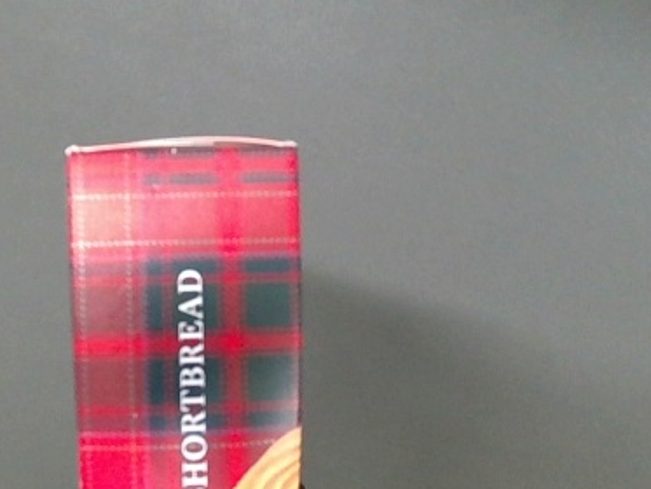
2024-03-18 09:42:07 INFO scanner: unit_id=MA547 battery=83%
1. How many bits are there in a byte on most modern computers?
Eight bits
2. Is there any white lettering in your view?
Yes, there is white lettering in view.
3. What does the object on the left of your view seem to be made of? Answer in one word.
Cardboard
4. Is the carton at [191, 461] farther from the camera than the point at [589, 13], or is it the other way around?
The point at [589, 13] is farther.
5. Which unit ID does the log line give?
The log line gives the unit ID as MA547.
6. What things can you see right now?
A red tartan shortbread box, grey background
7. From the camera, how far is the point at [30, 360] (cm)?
The point at [30, 360] sits about 49.7 centimetres away.
